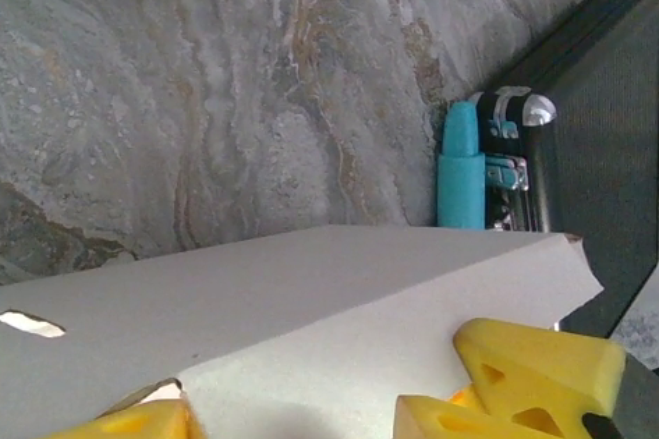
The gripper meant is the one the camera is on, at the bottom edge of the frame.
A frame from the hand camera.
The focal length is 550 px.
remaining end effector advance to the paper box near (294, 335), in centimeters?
2.6 cm
